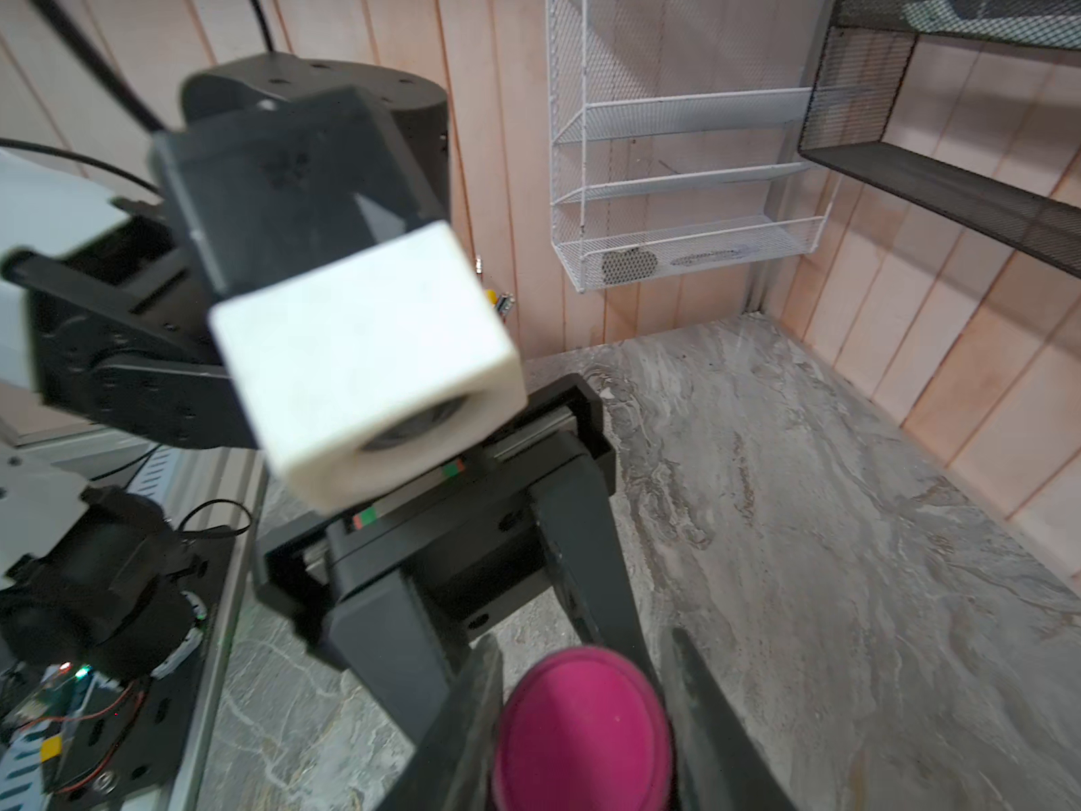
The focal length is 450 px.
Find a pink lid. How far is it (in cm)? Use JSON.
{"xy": [582, 753], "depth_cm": 7.5}
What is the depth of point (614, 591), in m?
0.12
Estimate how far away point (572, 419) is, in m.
0.14
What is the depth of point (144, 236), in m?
0.16
